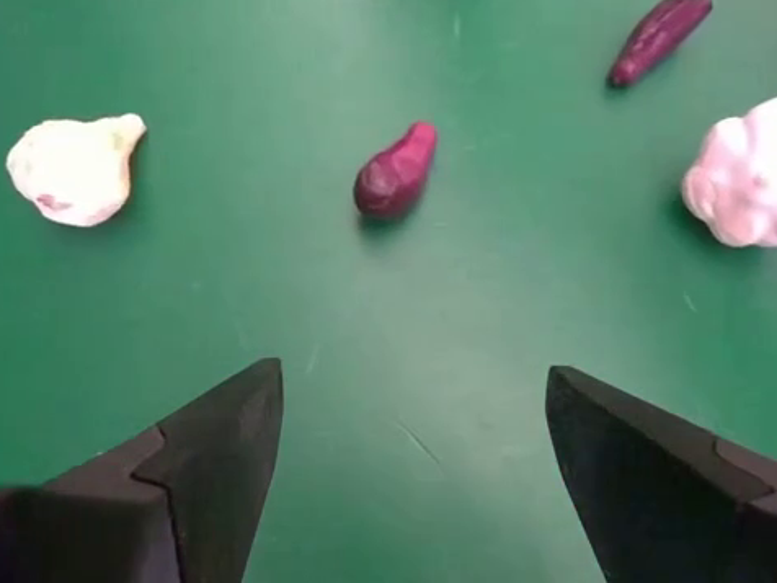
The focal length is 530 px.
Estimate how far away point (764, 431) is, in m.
0.199
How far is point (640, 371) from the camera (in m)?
0.209
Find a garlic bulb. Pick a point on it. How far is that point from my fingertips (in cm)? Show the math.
Where the fingertips would meet: at (422, 381), depth ≈ 10.9 cm
Garlic bulb: at (75, 167), depth ≈ 21.2 cm
Ahead = object depth − fingertip depth = 21.2 − 10.9 = 10.3 cm
Right of the fingertips ≈ -13.0 cm
Down from the fingertips ≈ -6.9 cm
Total distance = √(ahead² + right² + down²) = √(10.3² + (-13.0)² + (-6.9)²) = 18.0 cm
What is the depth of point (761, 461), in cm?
6.7
